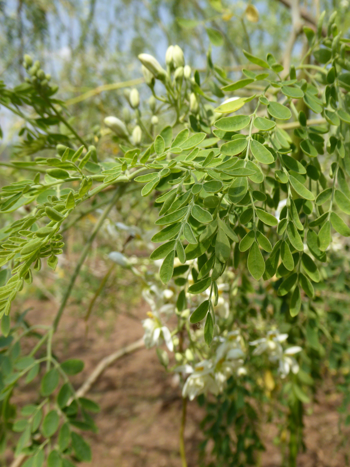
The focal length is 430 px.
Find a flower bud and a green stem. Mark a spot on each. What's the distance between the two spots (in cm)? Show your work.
Flower bud: pixel (152, 66), depth ≈ 20.1 cm
Green stem: pixel (85, 255), depth ≈ 23.1 cm
Difference in the image plane ≈ 9.7 cm
Depth difference = 23.1 − 20.1 = 3.0 cm
Total distance = √(difference in the image plane² + depth difference²) = √(9.7² + 3.0²) = 10.2 cm
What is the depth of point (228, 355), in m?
0.213
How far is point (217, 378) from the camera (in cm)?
20.8
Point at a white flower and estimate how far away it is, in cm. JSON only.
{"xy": [201, 381], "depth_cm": 20.4}
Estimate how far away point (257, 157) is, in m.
0.141
